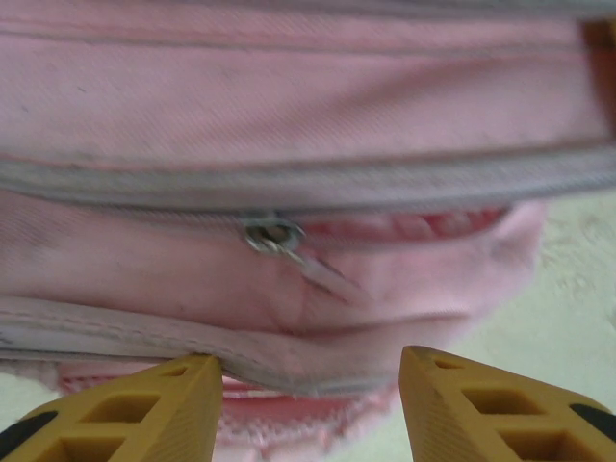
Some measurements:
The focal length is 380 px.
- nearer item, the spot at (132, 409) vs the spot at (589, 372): the spot at (132, 409)
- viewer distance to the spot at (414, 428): 8.4cm
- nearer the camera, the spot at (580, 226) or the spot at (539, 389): the spot at (539, 389)
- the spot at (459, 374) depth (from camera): 7.5cm
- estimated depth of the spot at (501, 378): 7.3cm
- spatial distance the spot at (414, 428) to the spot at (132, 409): 6.1cm
